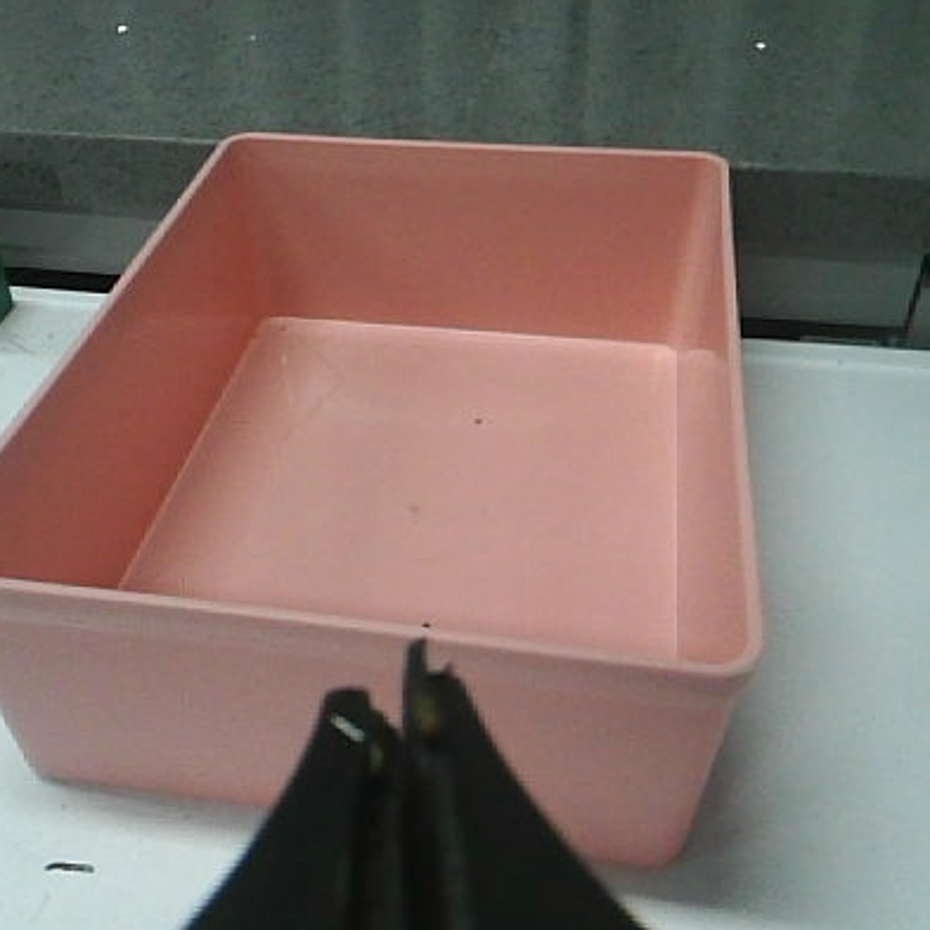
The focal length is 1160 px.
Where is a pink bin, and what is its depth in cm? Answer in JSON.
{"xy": [396, 394], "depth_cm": 56.8}
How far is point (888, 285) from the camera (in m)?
0.582
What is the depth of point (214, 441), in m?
0.544
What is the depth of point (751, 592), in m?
0.312
